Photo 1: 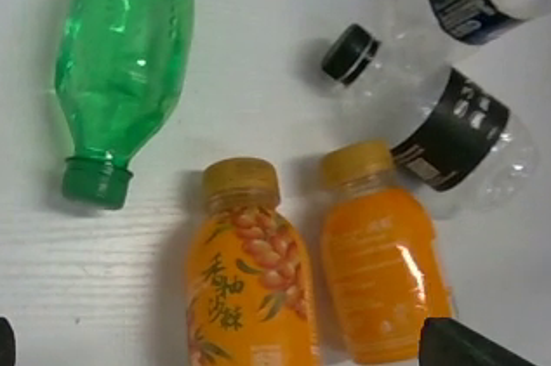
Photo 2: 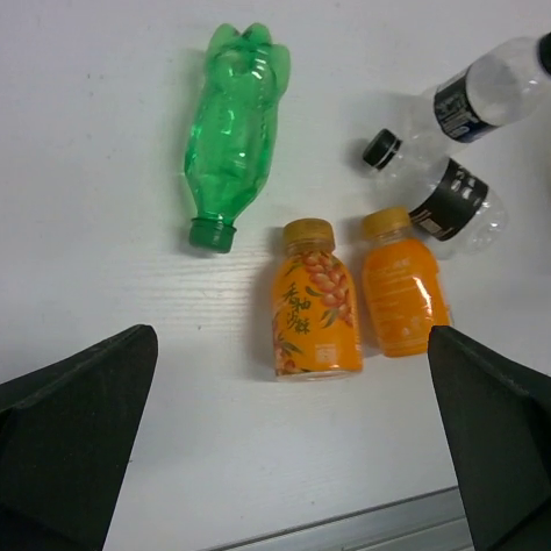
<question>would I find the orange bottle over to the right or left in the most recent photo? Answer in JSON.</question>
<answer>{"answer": "right"}</answer>
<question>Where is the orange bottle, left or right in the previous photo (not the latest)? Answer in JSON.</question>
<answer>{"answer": "right"}</answer>
